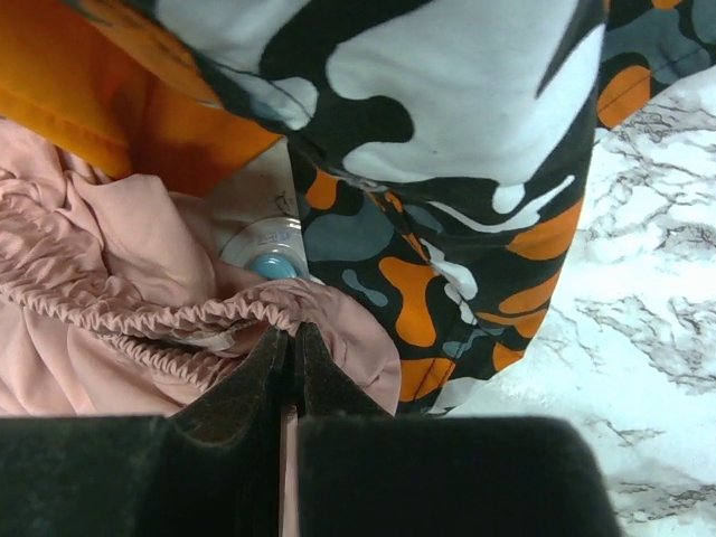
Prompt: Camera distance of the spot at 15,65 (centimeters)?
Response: 11.4 centimeters

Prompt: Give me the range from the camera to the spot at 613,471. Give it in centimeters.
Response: 24.4 centimeters

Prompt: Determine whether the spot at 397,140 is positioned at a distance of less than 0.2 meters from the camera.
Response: Yes

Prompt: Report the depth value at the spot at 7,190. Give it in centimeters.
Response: 17.6 centimeters

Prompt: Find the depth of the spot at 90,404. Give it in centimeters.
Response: 20.5 centimeters

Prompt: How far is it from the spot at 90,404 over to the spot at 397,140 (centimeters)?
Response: 19.8 centimeters

